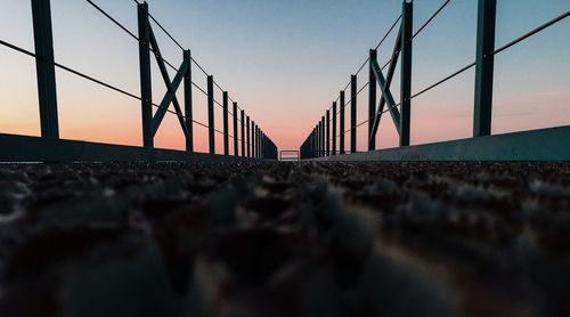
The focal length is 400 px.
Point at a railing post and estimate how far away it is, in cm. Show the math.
Pixel: (188, 103)
Opposite edges: (187, 50), (189, 152)
Apparent size = √((189 - 187)² + (152 - 50)²) = 102 px
Physical size ≈ 101.6 cm
Depth = focal length · physical size / apparent size = 400 · 101.6 / 102 = 398.4 cm
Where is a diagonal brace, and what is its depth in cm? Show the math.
Pixel: (388, 82)
Opposite edges: (374, 135), (400, 27)
Apparent size = √((400 - 374)² + (135 - 27)²) = 111 px
Physical size ≈ 88.7 cm
Depth = focal length · physical size / apparent size = 400 · 88.7 / 111 = 319.6 cm
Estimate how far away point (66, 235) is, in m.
0.668
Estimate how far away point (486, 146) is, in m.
1.780
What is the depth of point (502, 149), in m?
1.688
